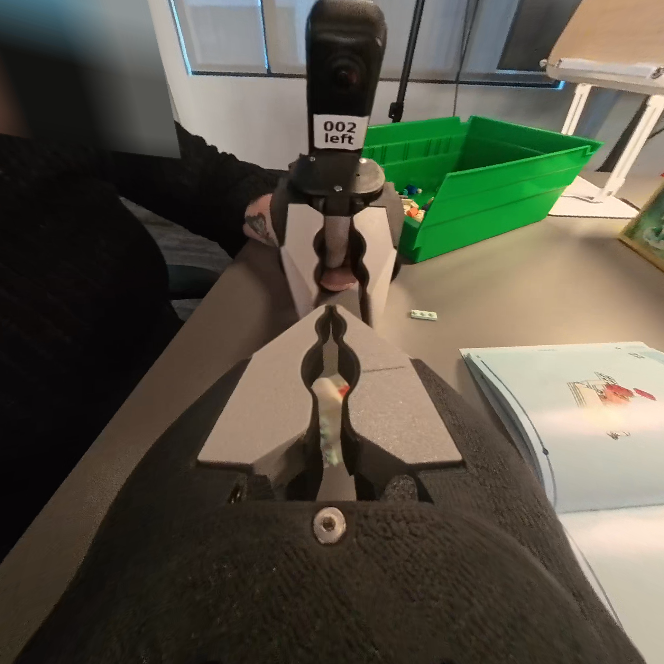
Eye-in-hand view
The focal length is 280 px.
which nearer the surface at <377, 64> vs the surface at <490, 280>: The surface at <377, 64>
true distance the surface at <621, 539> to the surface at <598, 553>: 2 cm
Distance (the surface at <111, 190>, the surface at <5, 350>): 18 cm
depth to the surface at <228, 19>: 216 cm
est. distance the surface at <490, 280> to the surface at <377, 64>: 24 cm
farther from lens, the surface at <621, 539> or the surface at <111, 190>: The surface at <111, 190>
